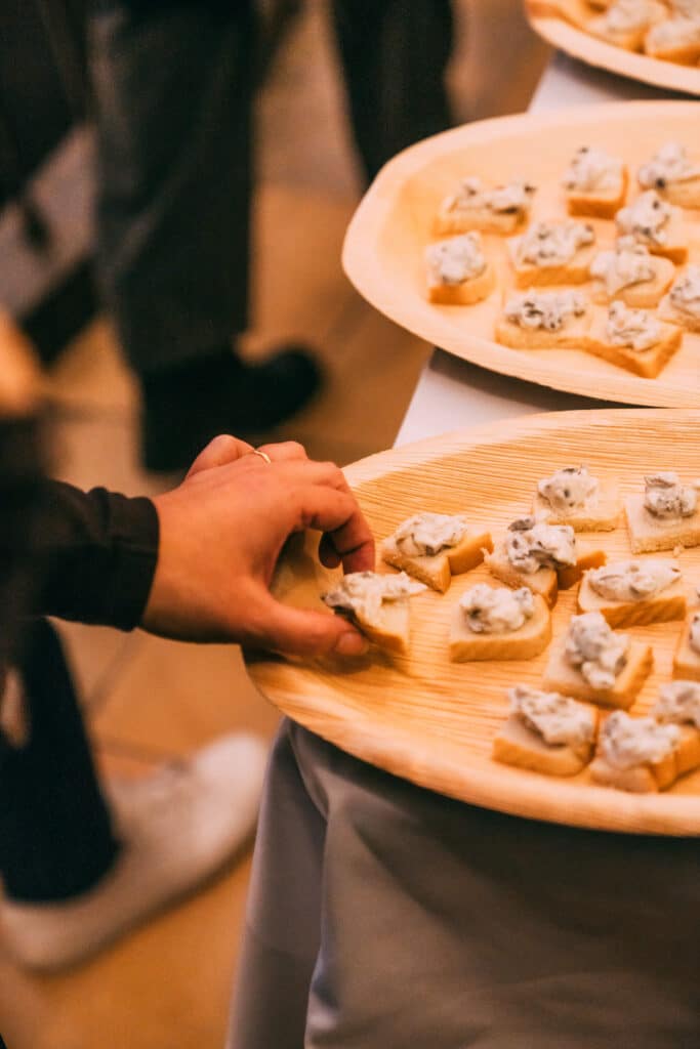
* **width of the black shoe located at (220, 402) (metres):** 0.1
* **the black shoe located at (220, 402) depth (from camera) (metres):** 2.0
